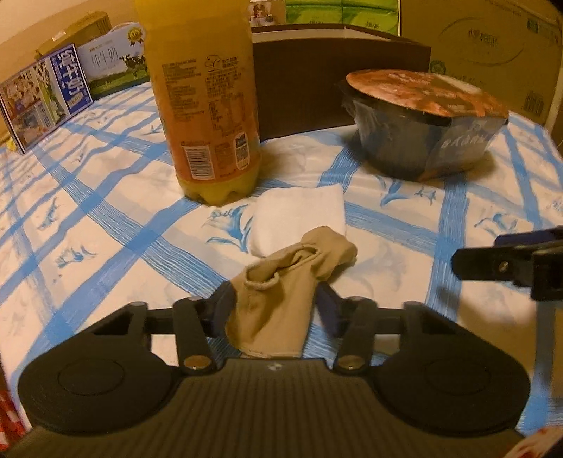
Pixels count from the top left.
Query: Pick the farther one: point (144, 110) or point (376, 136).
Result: point (144, 110)
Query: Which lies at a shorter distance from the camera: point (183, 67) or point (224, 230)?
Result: point (183, 67)
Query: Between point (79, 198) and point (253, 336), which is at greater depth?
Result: point (79, 198)
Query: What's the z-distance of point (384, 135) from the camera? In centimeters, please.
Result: 21.0
